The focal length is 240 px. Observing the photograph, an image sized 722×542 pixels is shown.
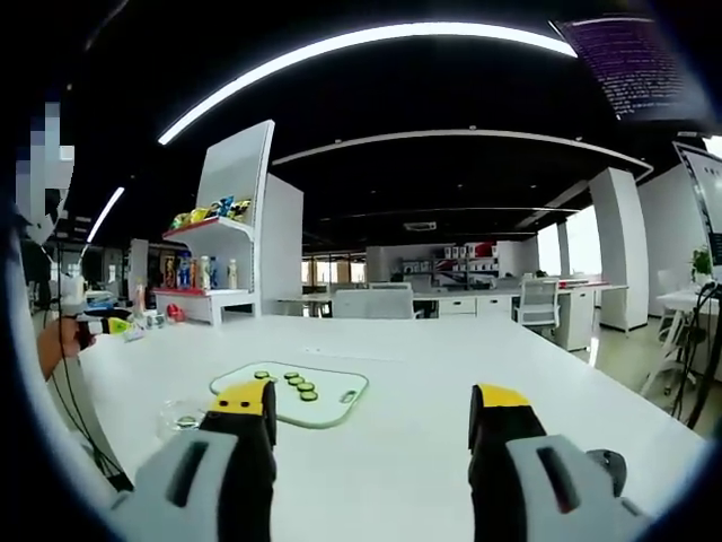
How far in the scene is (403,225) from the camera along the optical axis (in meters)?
5.667

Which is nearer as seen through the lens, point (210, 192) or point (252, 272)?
point (252, 272)

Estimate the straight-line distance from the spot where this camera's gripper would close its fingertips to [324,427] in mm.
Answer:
230

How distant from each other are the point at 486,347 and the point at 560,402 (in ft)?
1.174

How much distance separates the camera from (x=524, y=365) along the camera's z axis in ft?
1.405

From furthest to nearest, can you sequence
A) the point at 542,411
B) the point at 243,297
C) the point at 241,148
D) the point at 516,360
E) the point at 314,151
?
the point at 314,151 → the point at 241,148 → the point at 243,297 → the point at 516,360 → the point at 542,411

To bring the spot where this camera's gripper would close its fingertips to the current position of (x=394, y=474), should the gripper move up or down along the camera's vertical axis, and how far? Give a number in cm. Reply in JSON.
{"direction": "down", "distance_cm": 15.4}

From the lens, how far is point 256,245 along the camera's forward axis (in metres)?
1.307

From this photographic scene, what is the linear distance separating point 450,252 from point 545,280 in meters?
3.205

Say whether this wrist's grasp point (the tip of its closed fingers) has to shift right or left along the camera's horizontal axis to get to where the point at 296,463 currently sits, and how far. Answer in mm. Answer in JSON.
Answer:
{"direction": "left", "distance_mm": 100}

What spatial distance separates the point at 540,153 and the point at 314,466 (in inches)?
160.23

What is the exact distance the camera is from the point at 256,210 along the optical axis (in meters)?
1.293

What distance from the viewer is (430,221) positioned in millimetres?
5451

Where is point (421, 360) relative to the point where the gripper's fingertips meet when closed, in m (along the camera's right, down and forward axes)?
(0.100, 0.162, 0.421)

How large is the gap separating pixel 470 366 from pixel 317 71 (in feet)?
8.442

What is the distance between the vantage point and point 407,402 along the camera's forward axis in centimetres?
34.5

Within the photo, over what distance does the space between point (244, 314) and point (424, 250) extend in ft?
14.904

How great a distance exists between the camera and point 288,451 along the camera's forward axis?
21.0 cm

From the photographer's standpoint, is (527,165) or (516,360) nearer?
(516,360)

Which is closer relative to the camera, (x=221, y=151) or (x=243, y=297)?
(x=243, y=297)

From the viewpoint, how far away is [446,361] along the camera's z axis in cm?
52.6

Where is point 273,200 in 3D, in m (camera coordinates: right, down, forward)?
(-1.492, -1.044, 3.136)

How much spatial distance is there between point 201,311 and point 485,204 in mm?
5277

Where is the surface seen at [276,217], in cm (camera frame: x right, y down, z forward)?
(-144.7, -80.0, 320.8)

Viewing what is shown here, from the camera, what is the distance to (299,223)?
3.785m

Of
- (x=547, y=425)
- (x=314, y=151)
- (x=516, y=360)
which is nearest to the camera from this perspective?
(x=547, y=425)

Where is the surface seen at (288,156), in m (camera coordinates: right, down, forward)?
(-1.295, -1.710, 3.054)
